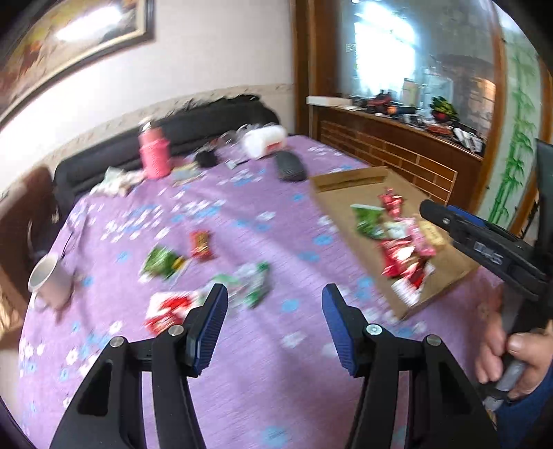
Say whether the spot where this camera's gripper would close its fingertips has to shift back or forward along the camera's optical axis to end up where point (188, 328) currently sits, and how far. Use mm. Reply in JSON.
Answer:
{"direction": "back", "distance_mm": 56}

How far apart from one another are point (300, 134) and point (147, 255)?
1686mm

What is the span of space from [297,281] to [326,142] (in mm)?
1366

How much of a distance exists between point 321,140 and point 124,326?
5.123 ft

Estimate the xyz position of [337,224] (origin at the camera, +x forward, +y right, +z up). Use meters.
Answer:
(0.319, 0.096, 0.012)

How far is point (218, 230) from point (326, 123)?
1316 mm

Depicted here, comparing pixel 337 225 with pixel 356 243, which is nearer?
pixel 356 243

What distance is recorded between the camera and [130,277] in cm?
27.0

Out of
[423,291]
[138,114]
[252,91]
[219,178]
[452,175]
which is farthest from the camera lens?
[252,91]

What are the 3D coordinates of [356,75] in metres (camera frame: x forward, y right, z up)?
(1.093, 0.564, 1.080)

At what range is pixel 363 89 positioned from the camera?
1.107m

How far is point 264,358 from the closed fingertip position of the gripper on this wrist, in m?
0.109

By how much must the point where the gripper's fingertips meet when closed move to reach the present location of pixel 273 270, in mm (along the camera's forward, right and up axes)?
(148, -1, -16)

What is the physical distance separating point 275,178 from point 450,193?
2.745ft

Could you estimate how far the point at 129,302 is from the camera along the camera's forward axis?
0.767 ft

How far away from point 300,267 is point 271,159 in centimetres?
40.6

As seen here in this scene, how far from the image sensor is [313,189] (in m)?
0.380

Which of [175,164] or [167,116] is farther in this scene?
[167,116]

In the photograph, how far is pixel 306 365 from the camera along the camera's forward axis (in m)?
0.178

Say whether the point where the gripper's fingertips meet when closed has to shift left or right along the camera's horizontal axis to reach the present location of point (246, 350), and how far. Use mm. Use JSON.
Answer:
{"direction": "left", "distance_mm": 30}

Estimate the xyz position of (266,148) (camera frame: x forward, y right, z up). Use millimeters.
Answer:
(565, -25, 235)

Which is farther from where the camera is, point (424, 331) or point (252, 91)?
point (252, 91)

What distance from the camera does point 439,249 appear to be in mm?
276

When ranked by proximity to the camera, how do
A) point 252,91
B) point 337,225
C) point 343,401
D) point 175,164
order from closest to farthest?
point 343,401, point 337,225, point 175,164, point 252,91

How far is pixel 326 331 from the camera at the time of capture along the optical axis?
207 mm

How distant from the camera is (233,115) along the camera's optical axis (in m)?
1.415

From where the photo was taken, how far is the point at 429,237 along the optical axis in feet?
0.942
